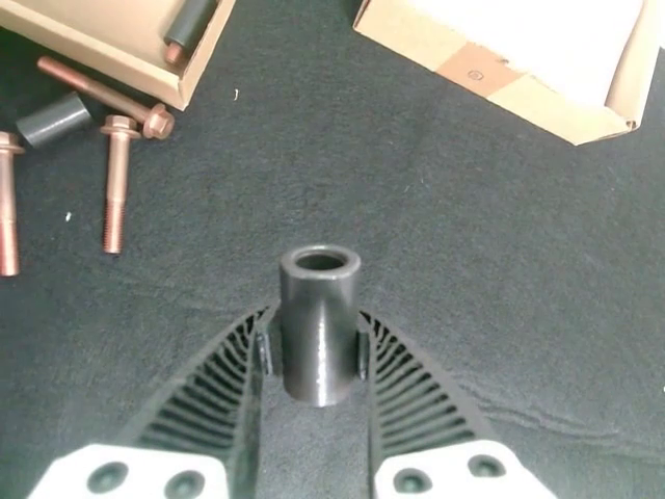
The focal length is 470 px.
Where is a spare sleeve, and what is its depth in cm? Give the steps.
Pixel: (54, 119)
Edge pixels: (23, 138), (84, 106)
Apparent size = √((84 - 23)² + (138 - 106)²) = 69 px
Real size ≈ 3.4 cm
Depth = focal length × real size / apparent size = 470 × 3.4 / 69 = 23.2 cm
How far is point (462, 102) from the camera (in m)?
0.321
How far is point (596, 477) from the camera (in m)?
0.340
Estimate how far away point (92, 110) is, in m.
0.263
